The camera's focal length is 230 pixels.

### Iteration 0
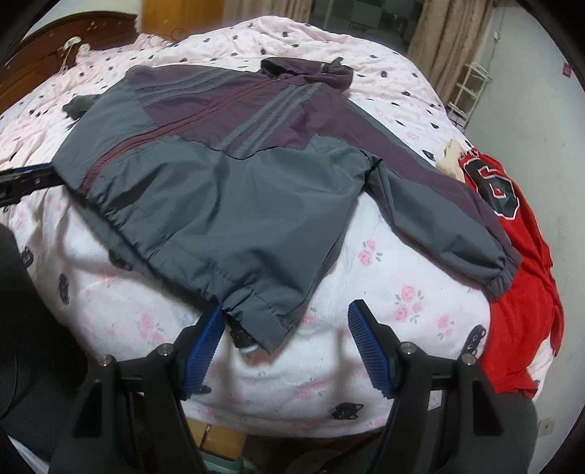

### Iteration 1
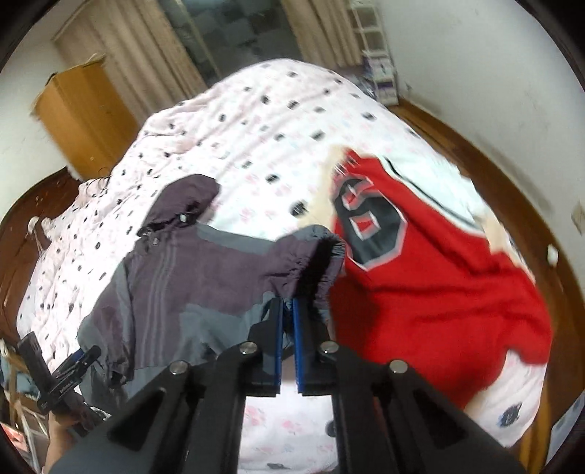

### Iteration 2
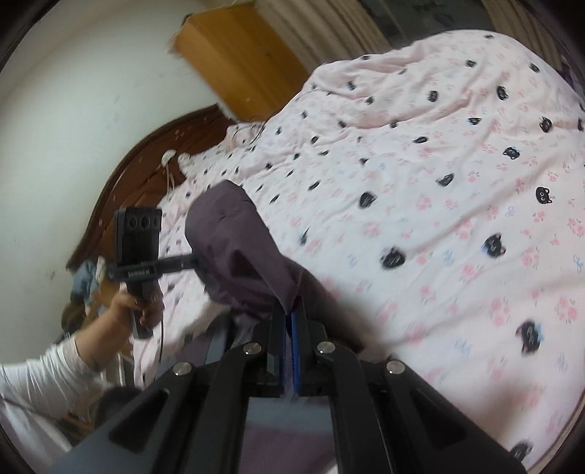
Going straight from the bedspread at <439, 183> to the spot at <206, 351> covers 42.5 centimeters.
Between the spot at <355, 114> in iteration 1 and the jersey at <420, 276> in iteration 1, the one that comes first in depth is the jersey at <420, 276> in iteration 1.
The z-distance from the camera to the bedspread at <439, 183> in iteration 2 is 26.2 centimeters.
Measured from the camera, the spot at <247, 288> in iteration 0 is 12.5 centimeters away.
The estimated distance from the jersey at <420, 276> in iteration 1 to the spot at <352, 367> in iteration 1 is 14.7 centimeters.
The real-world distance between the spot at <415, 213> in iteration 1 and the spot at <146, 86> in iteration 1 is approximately 235.4 centimeters.
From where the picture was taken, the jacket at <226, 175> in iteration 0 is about 15.8 centimeters away.
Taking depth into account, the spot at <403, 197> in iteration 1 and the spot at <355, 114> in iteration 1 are 36.4 centimeters apart.
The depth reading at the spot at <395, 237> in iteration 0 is 17.2 centimeters.
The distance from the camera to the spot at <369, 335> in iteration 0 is 8.4 centimeters.
